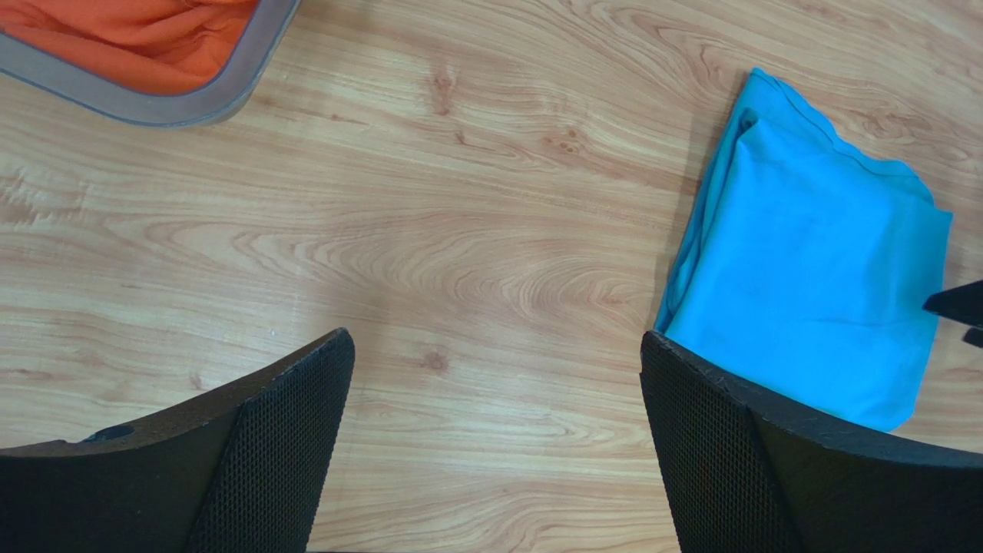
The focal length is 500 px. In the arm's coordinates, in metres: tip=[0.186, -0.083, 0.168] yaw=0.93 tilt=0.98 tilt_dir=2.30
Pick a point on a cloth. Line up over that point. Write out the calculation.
Cloth: pixel (807, 275)
Where the gripper would land: (420, 331)
Error right in the picture ≈ 0.291 m
Error up in the picture ≈ 0.043 m
Picture right, in the arm's axes = (cos(yaw), sin(yaw)) = (cos(0.93), sin(0.93)) = (0.598, 0.802)
Picture up, in the arm's axes = (-sin(yaw), cos(yaw)) = (-0.802, 0.598)
Move = error right · picture right + error up · picture up = 0.291 · (0.598, 0.802) + 0.043 · (-0.802, 0.598) = (0.140, 0.259) m
Goal = tip + move = (0.186, -0.083) + (0.140, 0.259) = (0.326, 0.176) m
Length of the move = √(0.140² + 0.259²) = 0.294 m
Lined up to begin with (within 0.02 m)? 0.294 ≥ 0.02, so no
